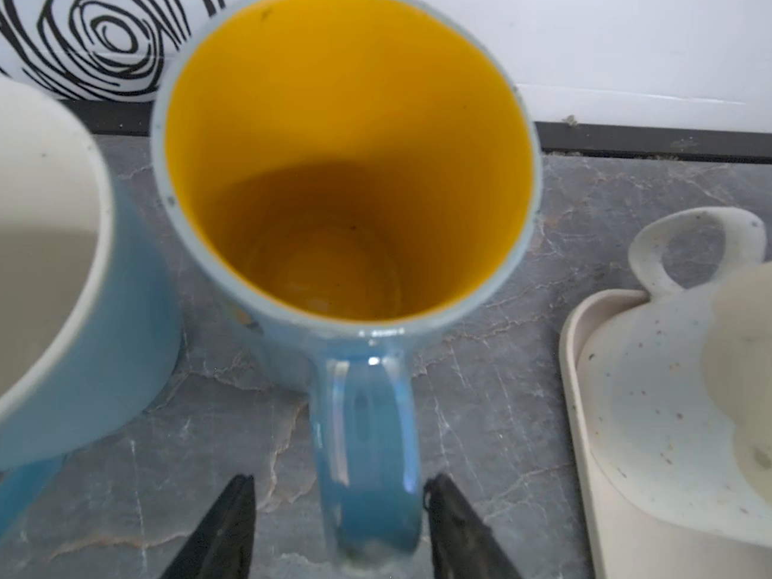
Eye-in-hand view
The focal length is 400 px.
the beige plastic tray at (669,568) side relative to gripper (left/right) = Right
gap fingertips the white speckled mug at (748,385) = 12.3 cm
remaining stroke from the jaw tips to the beige plastic tray at (669,568) = 3.3 cm
tool-frame up/down offset to the beige plastic tray at (669,568) = 9.3 cm down
